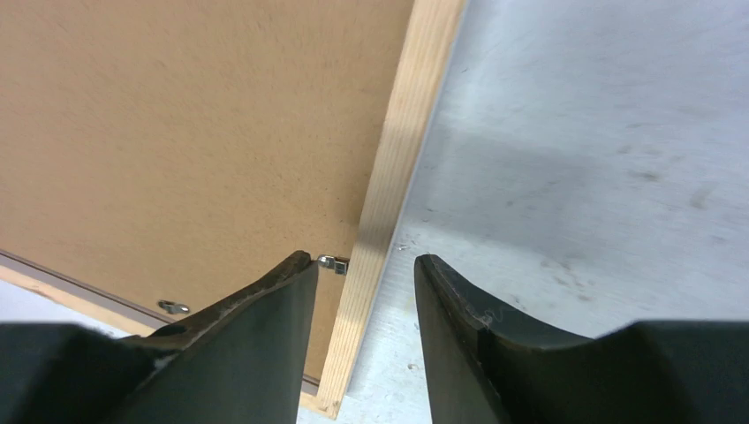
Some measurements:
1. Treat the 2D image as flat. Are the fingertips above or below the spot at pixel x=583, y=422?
above
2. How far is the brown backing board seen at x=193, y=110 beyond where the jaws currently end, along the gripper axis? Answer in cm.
6.8
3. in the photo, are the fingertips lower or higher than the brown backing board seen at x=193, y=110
lower
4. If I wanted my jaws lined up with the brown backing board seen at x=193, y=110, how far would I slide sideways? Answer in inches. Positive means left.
+3.1
